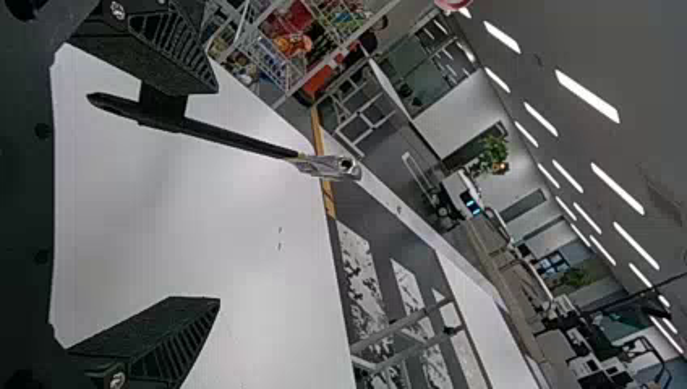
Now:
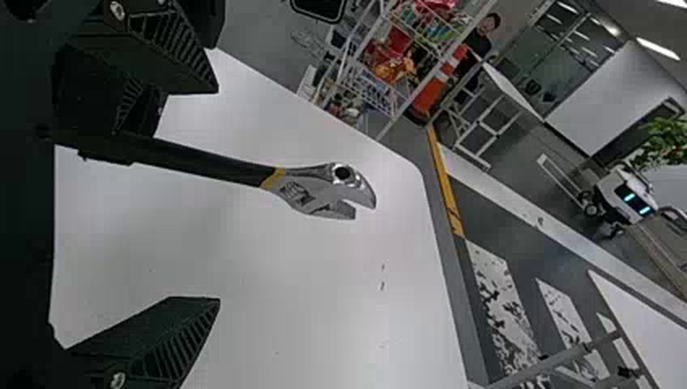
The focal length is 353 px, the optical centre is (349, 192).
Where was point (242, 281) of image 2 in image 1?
[145, 229]
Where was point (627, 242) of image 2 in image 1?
[459, 233]
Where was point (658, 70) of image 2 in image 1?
[495, 97]
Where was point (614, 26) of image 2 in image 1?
[472, 53]
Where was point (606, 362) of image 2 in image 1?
[433, 325]
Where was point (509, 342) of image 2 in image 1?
[364, 312]
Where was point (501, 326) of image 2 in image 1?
[359, 298]
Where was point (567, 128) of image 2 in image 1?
[428, 132]
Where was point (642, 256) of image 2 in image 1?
[467, 245]
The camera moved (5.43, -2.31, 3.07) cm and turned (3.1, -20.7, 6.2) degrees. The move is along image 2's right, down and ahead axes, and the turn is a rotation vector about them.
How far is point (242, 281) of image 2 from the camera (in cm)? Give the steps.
Same point in image 1: (145, 229)
Lens distortion: small
With the camera's turn undone = (145, 229) rotated by (-3.1, 20.7, -6.2) degrees = (295, 256)
Shift in x = 295 - 242 = 53 px
Pixels from centre = 295 - 349 = -54 px
Depth = (focal length · move right - pixels from centre · move ahead) / shift = (353 · 5.43 - (-54) · 3.07) / 53 = (1916.79 - (-165.78)) / 53 = 2082.57 / 53 = 39.3 cm
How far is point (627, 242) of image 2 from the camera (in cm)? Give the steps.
Same point in image 1: (459, 233)
Lens distortion: small
With the camera's turn undone = (459, 233) rotated by (-3.1, 20.7, -6.2) degrees = (633, 241)
Shift in x = 633 - 627 = 6 px, too small to triangulate
Estimated depth ≈ 526.3 cm
